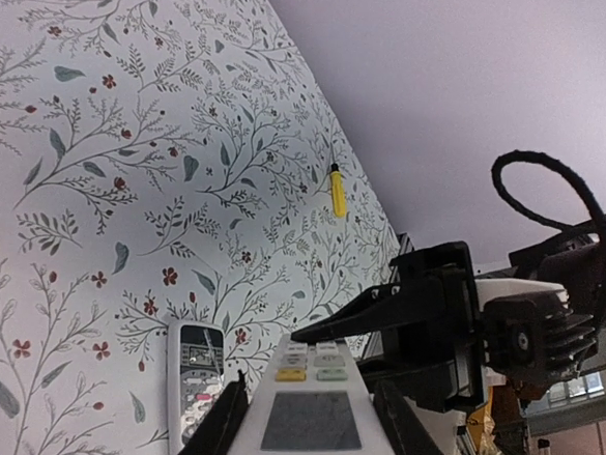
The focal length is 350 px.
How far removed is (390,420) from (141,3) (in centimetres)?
48.4

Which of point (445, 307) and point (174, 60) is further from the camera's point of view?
point (174, 60)

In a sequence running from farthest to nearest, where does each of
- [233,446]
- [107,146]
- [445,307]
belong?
[107,146] > [445,307] > [233,446]

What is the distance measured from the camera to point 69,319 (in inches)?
8.35

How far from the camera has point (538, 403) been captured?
3686mm

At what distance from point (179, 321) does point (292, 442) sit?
23.2 centimetres

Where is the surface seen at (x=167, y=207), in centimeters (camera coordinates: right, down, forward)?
(-12.8, -1.8, 31.8)

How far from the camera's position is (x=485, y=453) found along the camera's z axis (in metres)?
1.09

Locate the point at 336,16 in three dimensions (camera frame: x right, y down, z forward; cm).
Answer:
(7.1, -46.2, 67.8)

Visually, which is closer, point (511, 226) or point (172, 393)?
point (172, 393)

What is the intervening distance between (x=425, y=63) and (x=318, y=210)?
40.8 centimetres

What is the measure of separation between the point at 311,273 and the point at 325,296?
0.04m

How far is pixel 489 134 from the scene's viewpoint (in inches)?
26.13

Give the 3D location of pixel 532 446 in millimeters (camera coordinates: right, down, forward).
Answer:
(2244, 2173, 2512)

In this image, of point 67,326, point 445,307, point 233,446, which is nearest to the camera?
point 233,446

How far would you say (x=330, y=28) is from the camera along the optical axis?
0.69 meters

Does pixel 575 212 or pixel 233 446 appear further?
pixel 575 212

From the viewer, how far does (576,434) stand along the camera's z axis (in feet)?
7.55

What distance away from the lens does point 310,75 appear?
2.272 ft

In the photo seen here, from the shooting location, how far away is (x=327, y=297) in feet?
1.61

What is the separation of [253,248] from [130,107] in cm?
20.4

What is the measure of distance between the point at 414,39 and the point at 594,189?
522mm

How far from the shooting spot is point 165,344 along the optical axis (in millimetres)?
271
